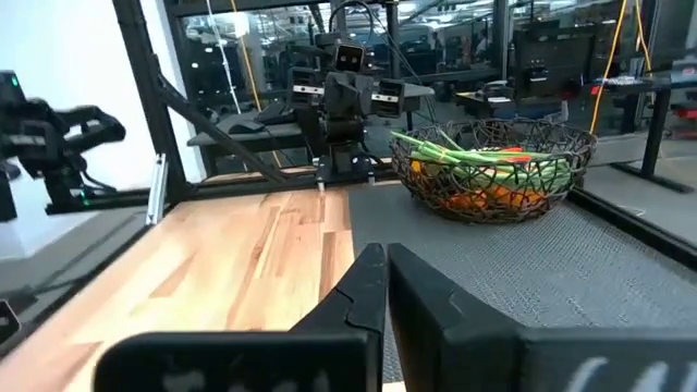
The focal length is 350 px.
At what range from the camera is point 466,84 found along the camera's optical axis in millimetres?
3827

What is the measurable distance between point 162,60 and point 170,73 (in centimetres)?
13.3

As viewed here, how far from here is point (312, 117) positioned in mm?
1091

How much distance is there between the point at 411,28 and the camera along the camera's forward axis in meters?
3.653

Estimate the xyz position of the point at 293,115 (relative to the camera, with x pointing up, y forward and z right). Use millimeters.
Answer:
(272, 1194, -209)

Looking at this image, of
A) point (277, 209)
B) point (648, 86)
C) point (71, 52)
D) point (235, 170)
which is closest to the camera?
point (277, 209)

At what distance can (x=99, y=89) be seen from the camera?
2.716 m

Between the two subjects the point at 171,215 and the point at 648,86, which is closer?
the point at 171,215

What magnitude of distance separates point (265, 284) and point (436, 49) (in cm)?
381.0

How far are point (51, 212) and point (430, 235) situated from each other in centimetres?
81.0

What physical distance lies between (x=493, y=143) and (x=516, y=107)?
5.870 ft

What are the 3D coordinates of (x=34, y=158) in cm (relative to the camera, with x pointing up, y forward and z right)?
(7.5, 69.2, -63.8)

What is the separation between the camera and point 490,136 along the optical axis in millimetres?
741

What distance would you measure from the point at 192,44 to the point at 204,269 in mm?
3739

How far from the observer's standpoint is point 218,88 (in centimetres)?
366.9

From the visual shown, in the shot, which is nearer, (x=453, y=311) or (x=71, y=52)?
(x=453, y=311)

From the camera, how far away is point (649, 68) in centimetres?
268.5

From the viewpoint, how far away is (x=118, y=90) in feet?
9.448

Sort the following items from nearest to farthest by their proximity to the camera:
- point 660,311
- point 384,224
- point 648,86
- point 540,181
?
1. point 660,311
2. point 540,181
3. point 384,224
4. point 648,86

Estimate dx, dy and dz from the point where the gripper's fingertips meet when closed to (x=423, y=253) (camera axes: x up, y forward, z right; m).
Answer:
(-0.057, 0.357, 0.079)

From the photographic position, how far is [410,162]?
1.738 feet

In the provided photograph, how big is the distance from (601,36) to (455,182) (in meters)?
2.334

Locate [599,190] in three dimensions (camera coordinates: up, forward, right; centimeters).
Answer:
(4.9, 273.4, 191.0)

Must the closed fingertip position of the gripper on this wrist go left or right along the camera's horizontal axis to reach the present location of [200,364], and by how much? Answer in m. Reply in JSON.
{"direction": "left", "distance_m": 0.026}

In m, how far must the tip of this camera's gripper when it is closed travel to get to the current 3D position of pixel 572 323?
0.305

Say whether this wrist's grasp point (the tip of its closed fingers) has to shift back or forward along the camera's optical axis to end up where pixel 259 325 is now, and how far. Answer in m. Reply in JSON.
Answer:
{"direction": "forward", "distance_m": 0.256}

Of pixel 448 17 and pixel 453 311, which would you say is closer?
pixel 453 311
